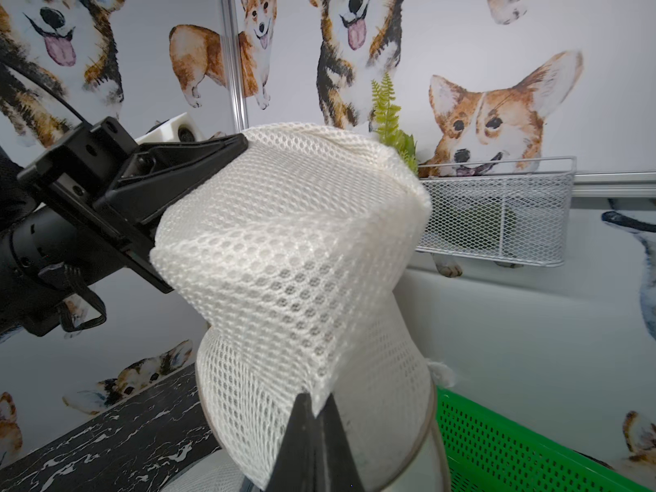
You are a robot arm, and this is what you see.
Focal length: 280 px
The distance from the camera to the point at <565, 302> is 46.6 centimetres.
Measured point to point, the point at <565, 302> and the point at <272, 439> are 54.5 centimetres apart.
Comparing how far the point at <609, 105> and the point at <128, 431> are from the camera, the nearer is the point at <609, 105>.
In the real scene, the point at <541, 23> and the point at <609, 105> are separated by 14.5 centimetres, point to point.
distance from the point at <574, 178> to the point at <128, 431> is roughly 88.7 centimetres
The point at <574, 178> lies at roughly 40.6 centimetres from the camera.
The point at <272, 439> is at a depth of 10.3 centimetres.
